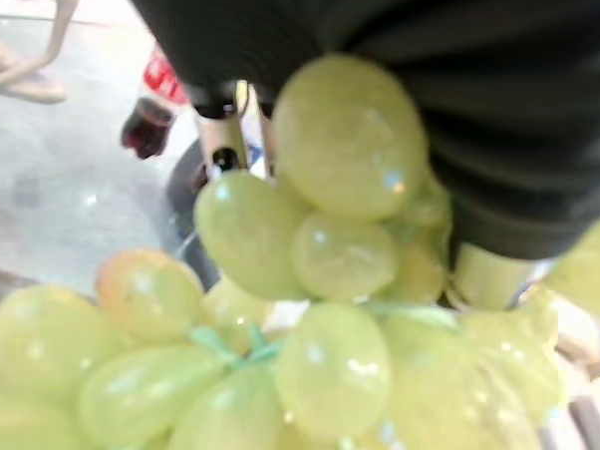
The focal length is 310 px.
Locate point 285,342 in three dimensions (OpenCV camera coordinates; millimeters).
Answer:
(-3, 25, 66)

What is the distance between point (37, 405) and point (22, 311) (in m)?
0.020

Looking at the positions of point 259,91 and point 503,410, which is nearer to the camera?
point 503,410

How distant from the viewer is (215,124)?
0.361 feet

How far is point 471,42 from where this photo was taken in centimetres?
4.5

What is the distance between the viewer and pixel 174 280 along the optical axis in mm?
77

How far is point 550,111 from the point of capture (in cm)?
4.5

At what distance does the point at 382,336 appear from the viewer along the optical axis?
0.065 m

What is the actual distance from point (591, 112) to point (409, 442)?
62 millimetres

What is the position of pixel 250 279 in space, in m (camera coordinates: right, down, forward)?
(-0.011, 0.013, 0.072)

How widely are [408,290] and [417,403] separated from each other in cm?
2.7

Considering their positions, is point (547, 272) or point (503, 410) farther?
point (547, 272)

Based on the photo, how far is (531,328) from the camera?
0.077 meters

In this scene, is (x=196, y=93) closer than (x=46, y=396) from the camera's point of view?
No

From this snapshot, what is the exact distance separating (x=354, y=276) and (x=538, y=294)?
5.3 centimetres

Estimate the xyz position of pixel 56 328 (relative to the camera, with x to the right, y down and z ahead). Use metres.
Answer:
(-0.051, 0.022, 0.066)

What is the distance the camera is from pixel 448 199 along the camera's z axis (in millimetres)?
67

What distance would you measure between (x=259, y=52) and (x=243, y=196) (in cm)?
3.0

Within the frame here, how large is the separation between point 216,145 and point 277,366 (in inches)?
3.23

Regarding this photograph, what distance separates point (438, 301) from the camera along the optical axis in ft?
0.268

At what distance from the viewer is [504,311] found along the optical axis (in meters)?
0.077
